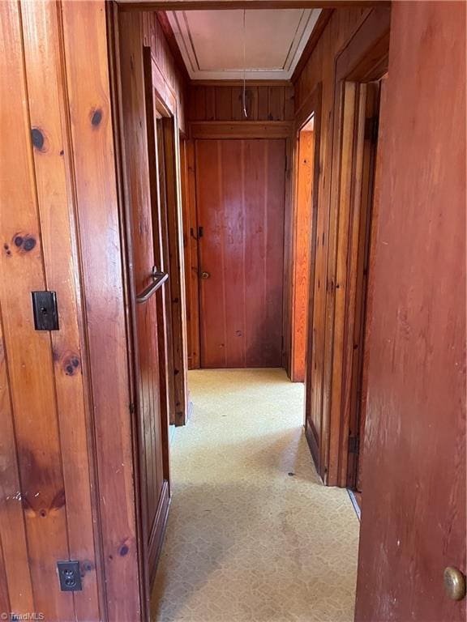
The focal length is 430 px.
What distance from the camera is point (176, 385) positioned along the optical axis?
3.06m

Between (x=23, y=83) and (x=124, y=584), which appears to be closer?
(x=23, y=83)

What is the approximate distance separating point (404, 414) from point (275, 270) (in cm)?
301

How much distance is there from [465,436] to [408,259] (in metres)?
0.40

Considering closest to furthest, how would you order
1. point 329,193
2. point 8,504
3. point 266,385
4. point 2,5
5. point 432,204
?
point 432,204 < point 2,5 < point 8,504 < point 329,193 < point 266,385

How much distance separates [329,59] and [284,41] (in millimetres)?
612

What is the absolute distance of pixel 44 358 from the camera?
125 centimetres

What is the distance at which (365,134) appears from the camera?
6.70 ft

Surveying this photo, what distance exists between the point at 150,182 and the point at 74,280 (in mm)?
956

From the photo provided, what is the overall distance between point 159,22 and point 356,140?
4.01 ft

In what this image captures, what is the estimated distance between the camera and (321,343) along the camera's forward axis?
98.3 inches

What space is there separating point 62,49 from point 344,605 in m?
2.08

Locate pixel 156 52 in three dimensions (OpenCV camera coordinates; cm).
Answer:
(-40, -133, 222)

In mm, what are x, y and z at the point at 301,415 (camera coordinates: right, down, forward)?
(508, 782, 3260)

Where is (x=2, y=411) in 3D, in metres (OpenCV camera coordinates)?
(-0.68, 0.30, 1.28)

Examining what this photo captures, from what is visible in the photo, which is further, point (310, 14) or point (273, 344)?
point (273, 344)

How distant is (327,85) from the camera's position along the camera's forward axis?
88.9 inches

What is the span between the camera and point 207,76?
11.2ft

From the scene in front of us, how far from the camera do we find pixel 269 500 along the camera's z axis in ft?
7.55

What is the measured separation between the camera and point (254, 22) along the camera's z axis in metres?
2.38

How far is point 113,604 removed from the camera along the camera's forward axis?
1417mm

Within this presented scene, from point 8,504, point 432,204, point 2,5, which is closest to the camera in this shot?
point 432,204

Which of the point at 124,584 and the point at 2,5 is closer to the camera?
the point at 2,5
